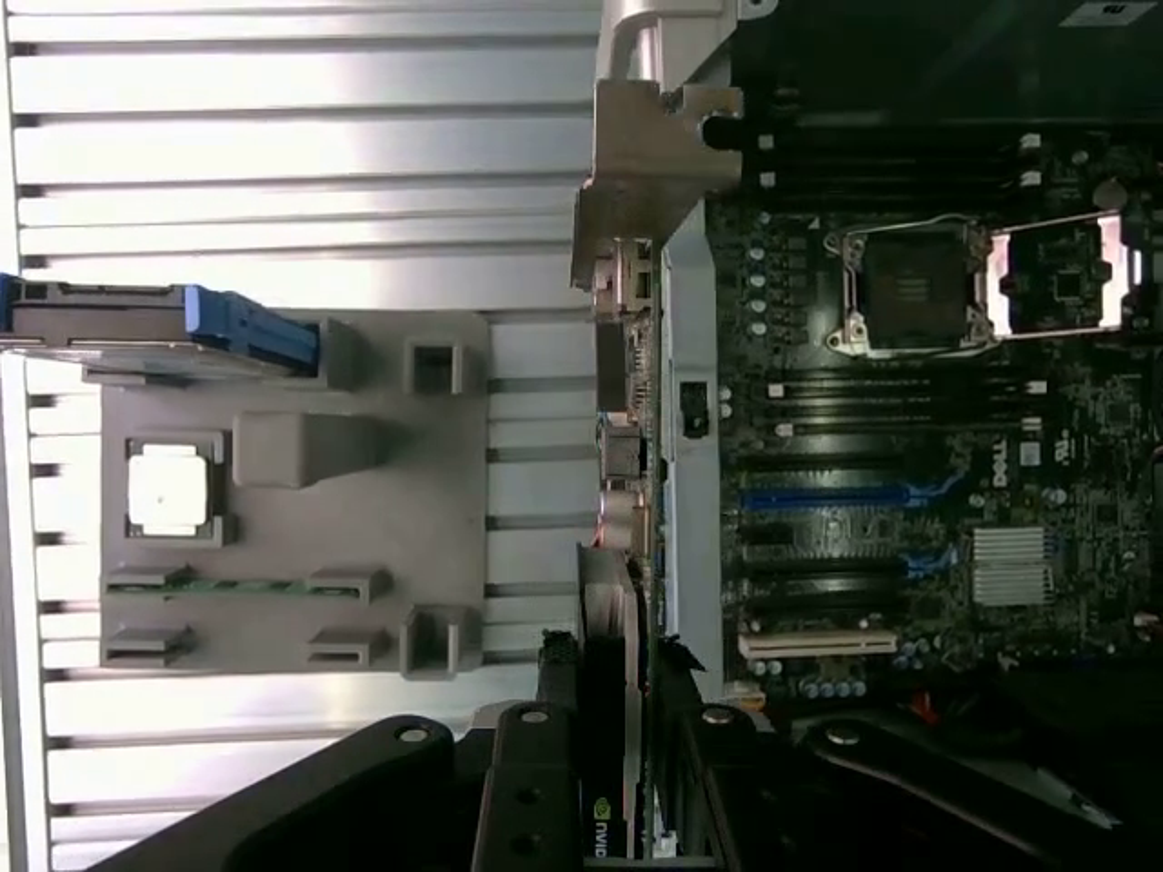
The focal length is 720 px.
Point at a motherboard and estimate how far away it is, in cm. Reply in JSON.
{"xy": [938, 307], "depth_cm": 40.4}
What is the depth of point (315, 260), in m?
0.414
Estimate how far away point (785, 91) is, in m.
0.361
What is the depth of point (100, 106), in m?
0.409
